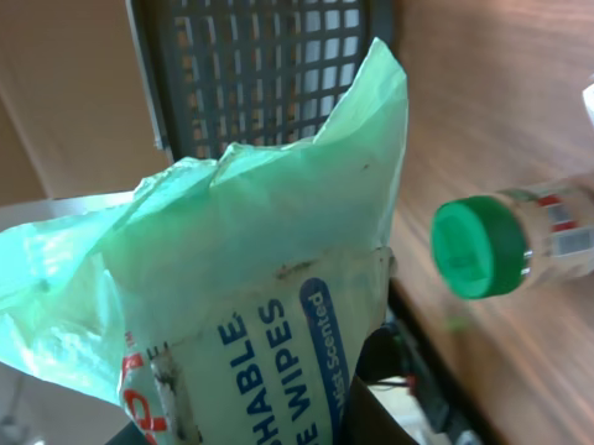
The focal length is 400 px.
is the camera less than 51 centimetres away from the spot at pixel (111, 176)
No.
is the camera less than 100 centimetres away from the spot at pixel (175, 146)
Yes.
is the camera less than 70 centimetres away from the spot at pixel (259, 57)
Yes.
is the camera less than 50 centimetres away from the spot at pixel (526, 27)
Yes.
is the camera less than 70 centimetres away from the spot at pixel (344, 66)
Yes.
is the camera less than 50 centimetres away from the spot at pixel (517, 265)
Yes.
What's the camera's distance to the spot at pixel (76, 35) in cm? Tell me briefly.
The depth of the spot at pixel (76, 35) is 74.3 centimetres.
